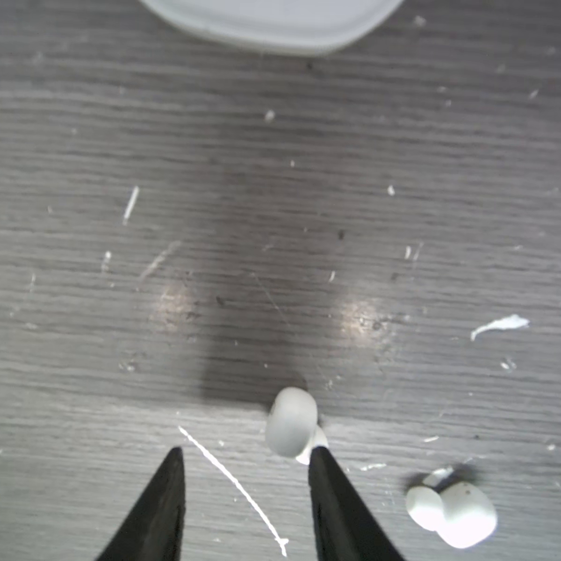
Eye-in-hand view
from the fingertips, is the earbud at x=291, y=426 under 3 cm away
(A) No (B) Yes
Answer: B
